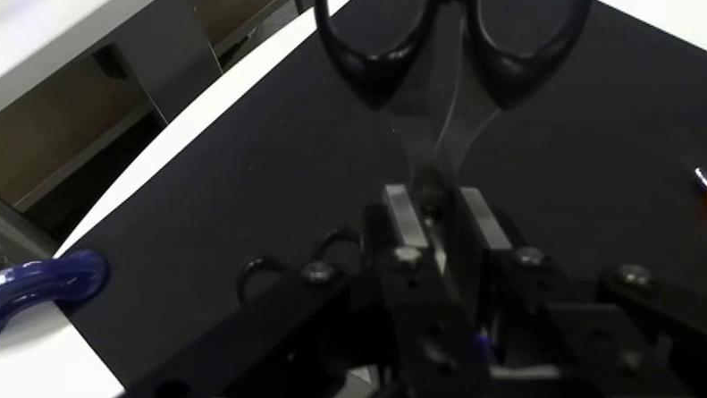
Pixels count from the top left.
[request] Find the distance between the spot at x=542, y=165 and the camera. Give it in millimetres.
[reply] 358 mm
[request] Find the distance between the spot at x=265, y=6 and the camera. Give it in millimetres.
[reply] 817 mm
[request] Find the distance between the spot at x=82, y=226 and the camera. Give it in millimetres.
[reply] 372 mm
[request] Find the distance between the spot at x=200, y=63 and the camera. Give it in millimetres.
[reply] 602 mm
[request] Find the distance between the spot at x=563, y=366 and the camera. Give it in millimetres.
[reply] 99 mm
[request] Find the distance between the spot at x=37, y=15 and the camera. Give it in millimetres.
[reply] 423 mm
